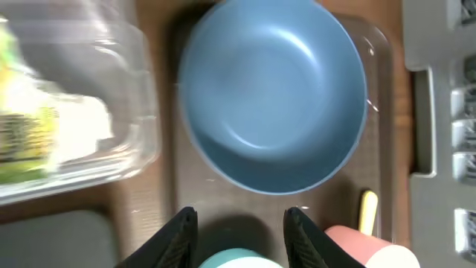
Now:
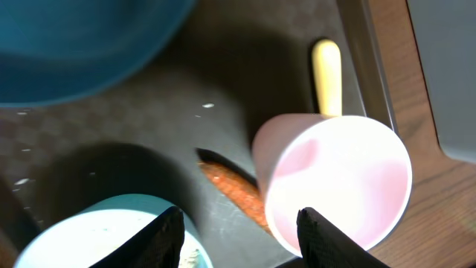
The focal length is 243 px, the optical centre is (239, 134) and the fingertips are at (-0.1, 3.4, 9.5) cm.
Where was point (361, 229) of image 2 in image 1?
out of view
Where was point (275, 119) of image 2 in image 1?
[336, 227]
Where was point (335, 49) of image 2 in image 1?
[374, 197]
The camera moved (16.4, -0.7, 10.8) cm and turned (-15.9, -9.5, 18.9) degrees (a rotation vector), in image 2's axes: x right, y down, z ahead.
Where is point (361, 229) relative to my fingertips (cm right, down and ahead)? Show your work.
Same point in image 1: out of view, so can't triangulate
Estimated depth ≈ 12.9 cm
Right of the camera = (x - centre x) × depth / focal length = (361 - 239) × 12.9 / 243 = 6.5 cm
Down from the camera = (y - centre y) × depth / focal length = (229 - 134) × 12.9 / 243 = 5.0 cm
Offset = (right, down, depth) - fingertips = (6.5, 5.0, 12.9) - (-0.1, 3.4, 9.5) = (6.6, 1.6, 3.4) cm
Between the fingers? no
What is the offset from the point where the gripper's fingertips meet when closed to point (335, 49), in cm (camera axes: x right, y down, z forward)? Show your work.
Same point in image 1: (374, 197)
Lens distortion: small
With the camera's turn undone = (374, 197) rotated by (15.9, 9.5, -18.9) degrees = (434, 74)
Shift in x = 434 - 335 = 99 px
Pixels from centre = 434 - 239 = 195 px
Depth = (focal length × move right - pixels from centre × move ahead) / shift = (243 × 16.4 - 195 × 10.8) / 99 = (3985.2 - 2106) / 99 = 1879.2 / 99 = 19.0 cm
Right of the camera = (x - centre x) × depth / focal length = (335 - 239) × 19.0 / 243 = 7.5 cm
Down from the camera = (y - centre y) × depth / focal length = (49 - 134) × 19.0 / 243 = -6.6 cm
Offset = (right, down, depth) - fingertips = (7.5, -6.6, 19.0) - (-0.1, 3.4, 9.5) = (7.6, -10.0, 9.5) cm
Between the fingers? no
